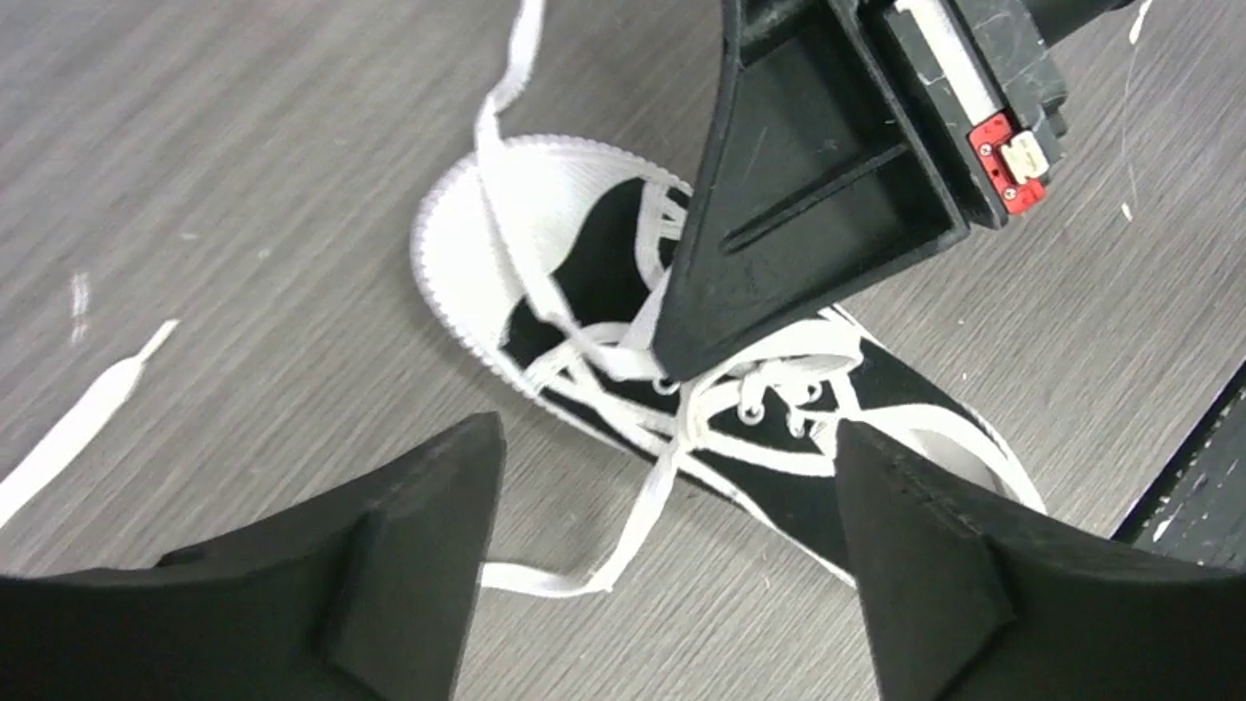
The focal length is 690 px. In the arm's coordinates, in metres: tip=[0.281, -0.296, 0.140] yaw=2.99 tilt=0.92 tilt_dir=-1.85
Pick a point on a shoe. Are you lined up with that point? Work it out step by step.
Shoe: at (549, 224)
Where the gripper would land, going straight down: (626, 412)
Gap right in the picture ≈ -0.025 m
Gap up in the picture ≈ 0.061 m
Picture right, in the arm's axes = (cos(yaw), sin(yaw)) = (cos(2.99), sin(2.99)) = (-0.989, 0.151)
Picture up, in the arm's axes = (-sin(yaw), cos(yaw)) = (-0.151, -0.989)
Move = gap right × picture right + gap up × picture up = -0.025 × (-0.989, 0.151) + 0.061 × (-0.151, -0.989) = (0.016, -0.064) m
Target = tip + move = (0.281, -0.296) + (0.016, -0.064) = (0.297, -0.360) m
Length of the move = √(0.016² + (-0.064)²) = 0.066 m
Lined up (within 0.02 m)? 0.066 ≥ 0.02, so no
